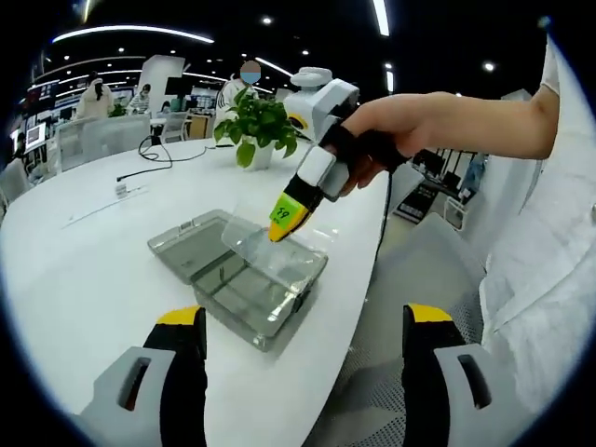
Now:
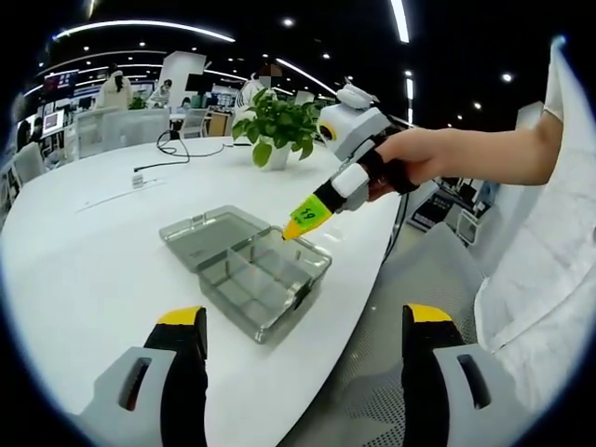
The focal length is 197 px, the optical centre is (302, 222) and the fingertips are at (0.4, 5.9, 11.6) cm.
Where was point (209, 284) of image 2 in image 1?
[204, 294]
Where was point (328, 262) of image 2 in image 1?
[324, 260]
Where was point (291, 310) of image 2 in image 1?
[292, 314]
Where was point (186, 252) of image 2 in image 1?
[178, 263]
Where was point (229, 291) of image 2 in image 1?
[226, 300]
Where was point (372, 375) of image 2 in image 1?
[374, 366]
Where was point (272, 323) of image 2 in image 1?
[276, 331]
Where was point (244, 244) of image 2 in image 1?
[236, 249]
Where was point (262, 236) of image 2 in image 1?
[254, 238]
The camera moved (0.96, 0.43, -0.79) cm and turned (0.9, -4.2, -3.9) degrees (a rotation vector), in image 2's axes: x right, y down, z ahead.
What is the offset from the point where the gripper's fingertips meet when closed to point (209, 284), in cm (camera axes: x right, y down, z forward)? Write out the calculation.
In image 1: (204, 294)
Lens distortion: too large to triangulate
Estimated depth ≈ 19.7 cm
Right of the camera ≈ -10.6 cm
Down from the camera ≈ 7.0 cm
From the fingertips = (right, down, depth) − fingertips = (-10.6, 7.0, 19.7) − (0.4, 5.9, 11.6) = (-11.0, 1.1, 8.1) cm
Is that point where the fingertips would close? no
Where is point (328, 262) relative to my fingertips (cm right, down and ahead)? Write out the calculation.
In image 1: (324, 260)
Lens distortion: small
Corrected for the turn = (324, 260) rotated by (-0.9, 4.2, 3.9) degrees = (336, 266)
Shift in x = 336 − 328 = 8 px, too small to triangulate
Estimated depth ≈ 28.9 cm
Right of the camera = (x − centre x) × depth / focal length = (328 − 302) × 28.9 / 197 = 3.8 cm
Down from the camera = (y − centre y) × depth / focal length = (262 − 222) × 28.9 / 197 = 5.9 cm
From the fingertips = (right, down, depth) − fingertips = (3.8, 5.9, 28.9) − (0.4, 5.9, 11.6) = (3.4, 0.0, 17.3) cm
Is that point where the fingertips would close? no
